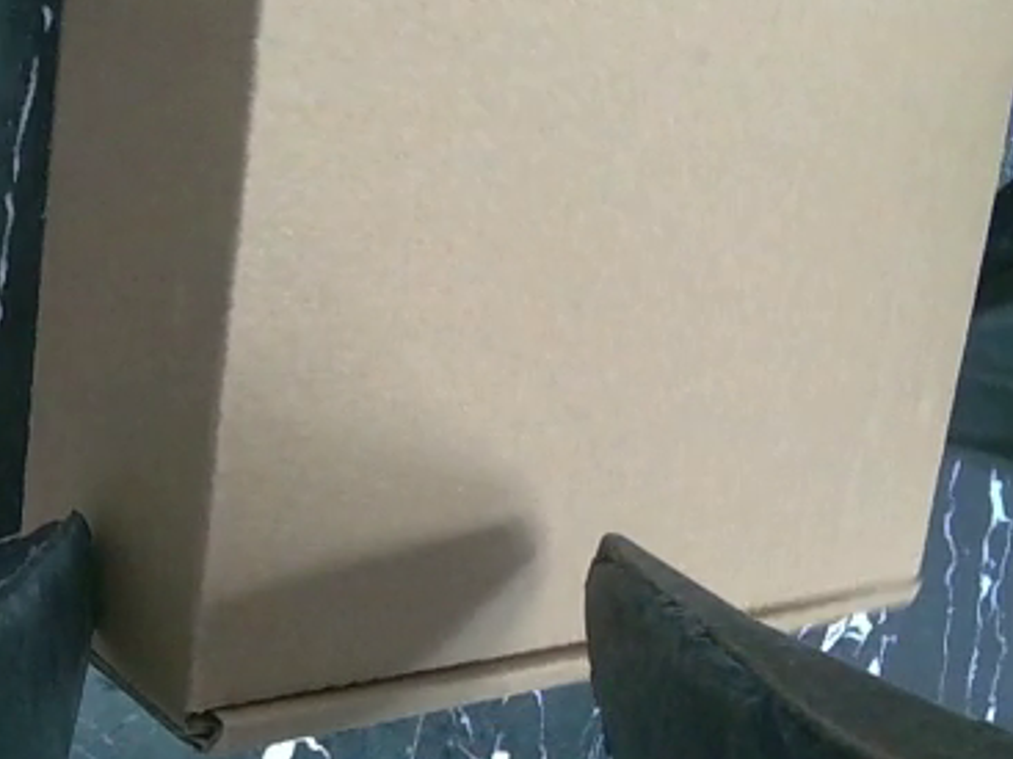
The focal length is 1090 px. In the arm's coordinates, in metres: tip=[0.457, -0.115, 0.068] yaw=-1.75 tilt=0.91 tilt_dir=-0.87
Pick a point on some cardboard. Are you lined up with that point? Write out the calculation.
Cardboard: at (531, 109)
Where the gripper would land, going straight down: (337, 558)
Offset right in the image: about 0.022 m
Offset up in the image: about 0.060 m
Image right, in the arm's axes = (cos(yaw), sin(yaw)) = (cos(-1.75), sin(-1.75)) = (-0.178, -0.984)
Image up, in the arm's axes = (-sin(yaw), cos(yaw)) = (0.984, -0.178)
Move = offset right * image right + offset up * image up = 0.022 * (-0.178, -0.984) + 0.060 * (0.984, -0.178) = (0.055, -0.032) m
Goal = tip + move = (0.457, -0.115) + (0.055, -0.032) = (0.512, -0.147) m
Length of the move = sqrt(0.055^2 + (-0.032)^2) = 0.064 m
Lined up (within 0.02 m)? 0.064 >= 0.02, so no
